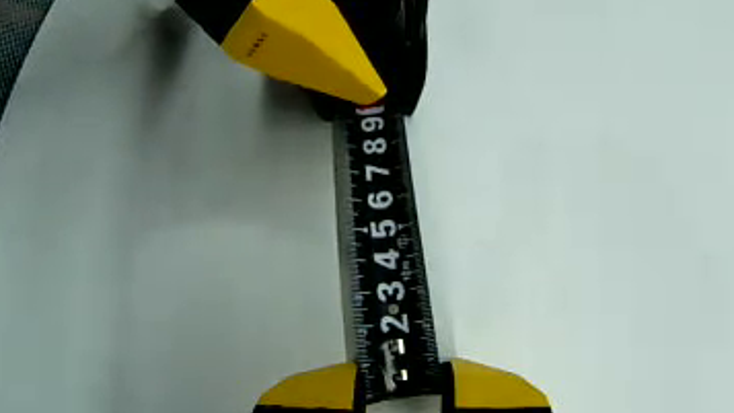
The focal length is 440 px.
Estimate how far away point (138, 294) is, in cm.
12.8
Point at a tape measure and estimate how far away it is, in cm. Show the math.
Location: (389, 311)
Opposite edges: (343, 259), (421, 247)
Span in the image = sqrt((421 - 343)^2 + (259 - 247)^2) = 79 px
True span ≈ 2.3 cm
Depth = focal length * true span / span in the image = 440 * 2.3 / 79 = 12.8 cm
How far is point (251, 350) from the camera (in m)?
0.122
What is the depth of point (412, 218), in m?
0.129
